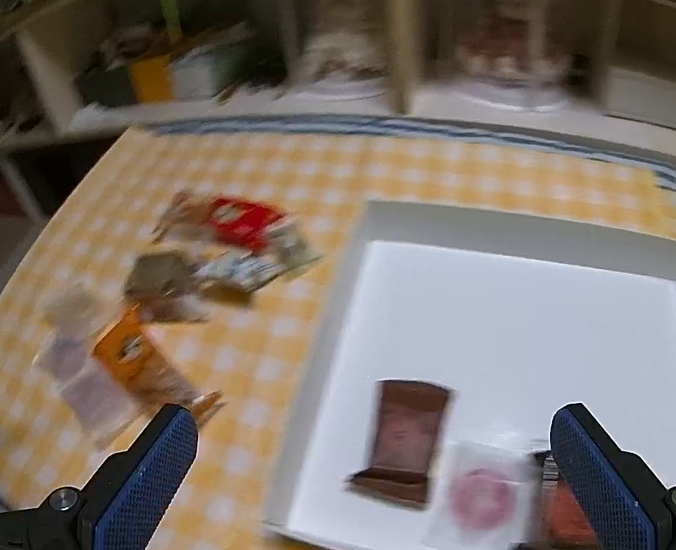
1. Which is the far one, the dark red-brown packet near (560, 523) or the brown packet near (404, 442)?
the brown packet
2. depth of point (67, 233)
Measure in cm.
45.5 centimeters
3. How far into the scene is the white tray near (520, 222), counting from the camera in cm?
33.5 centimeters
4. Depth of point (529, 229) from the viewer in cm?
33.5 centimeters
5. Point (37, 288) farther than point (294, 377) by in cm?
8.4 centimeters
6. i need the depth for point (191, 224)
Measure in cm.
40.7 centimeters
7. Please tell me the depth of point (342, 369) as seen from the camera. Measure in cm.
32.2 centimeters
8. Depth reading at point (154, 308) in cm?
35.9 centimeters
